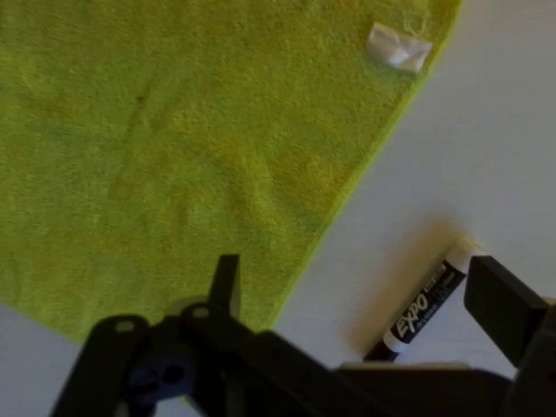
### Calculate the distance from the desk at (551, 156) to the towel at (179, 156).
Options: 3.9 inches | 6.1 inches | 9.5 inches
9.5 inches

### Quick one: the towel at (179, 156) nearer the lens than the desk at (551, 156)?
Options: No | Yes
No

### Which sits closer to the camera, the spot at pixel (95, 314) or the spot at pixel (416, 124), in this frame?
Options: the spot at pixel (416, 124) | the spot at pixel (95, 314)
the spot at pixel (416, 124)

### depth from camera for the spot at pixel (31, 235)
Options: 13.8 inches | 9.6 inches
13.8 inches

### Please report the distance between the lens and the spot at pixel (94, 57).
Options: 2.9 inches | 11.8 inches | 7.3 inches | 4.6 inches
11.8 inches

### In this image, is the spot at pixel (191, 131) over 30 inches away from the camera?
Options: Yes | No
No

### At what distance from the camera does the spot at pixel (231, 41) appear?
Options: 6.1 inches | 10.9 inches
10.9 inches

### Give the depth of the spot at pixel (127, 379) relative to the camera.
Options: 3.5 inches | 6.2 inches
3.5 inches

